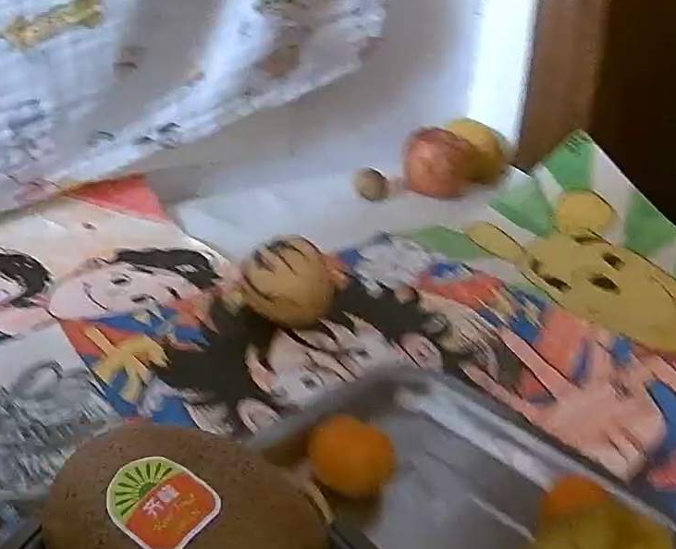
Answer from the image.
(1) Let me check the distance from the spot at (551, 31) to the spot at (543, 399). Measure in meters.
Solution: distance from the spot at (551, 31) to the spot at (543, 399) is roughly 0.389 meters
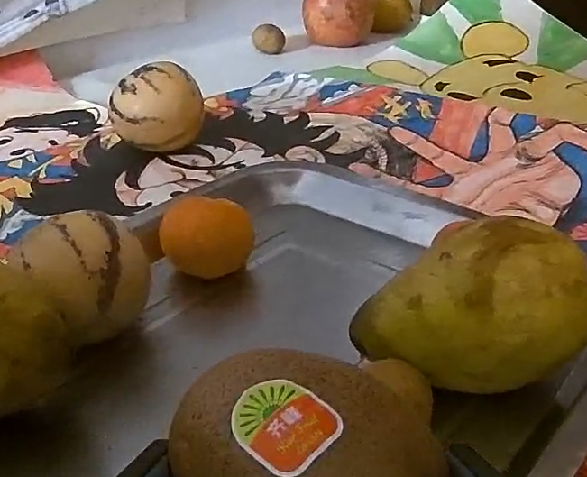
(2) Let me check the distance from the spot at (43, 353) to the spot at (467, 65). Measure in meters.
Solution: distance from the spot at (43, 353) to the spot at (467, 65) is roughly 0.442 meters
